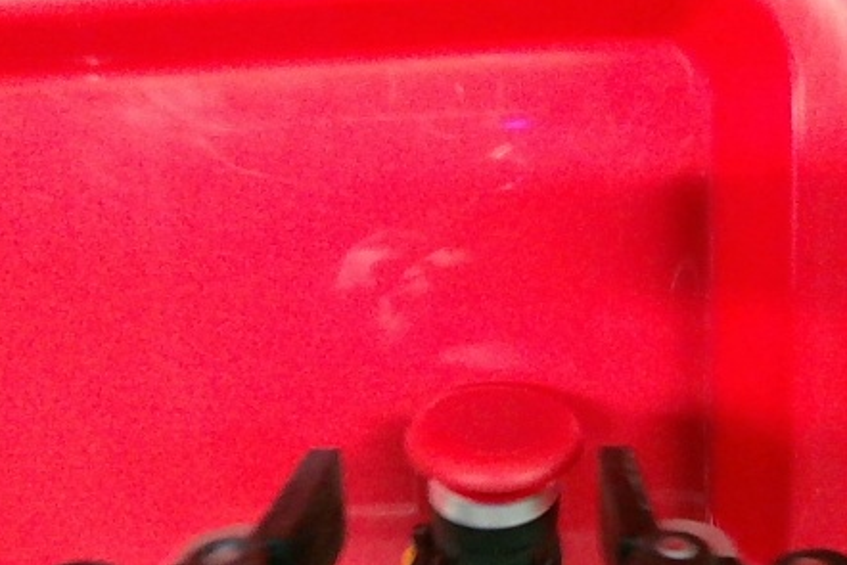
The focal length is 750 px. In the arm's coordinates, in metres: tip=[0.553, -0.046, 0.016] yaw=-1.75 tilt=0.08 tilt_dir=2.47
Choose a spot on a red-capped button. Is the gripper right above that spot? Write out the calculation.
Red-capped button: at (495, 441)
Going straight down, the gripper lands at: (471, 516)
Gap right in the image ~ 0.006 m
Gap up in the image ~ 0.020 m
Image right, in the arm's axes = (cos(yaw), sin(yaw)) = (cos(-1.75), sin(-1.75)) = (-0.178, -0.984)
Image up, in the arm's axes = (-sin(yaw), cos(yaw)) = (0.984, -0.178)
Move = gap right * image right + gap up * image up = 0.006 * (-0.178, -0.984) + 0.020 * (0.984, -0.178) = (0.019, -0.009) m
Goal = tip + move = (0.553, -0.046) + (0.019, -0.009) = (0.572, -0.055) m
Distance to move = sqrt(0.019**2 + (-0.009)**2) = 0.021 m
Lined up (within 0.02 m)? 0.021 >= 0.02, so no
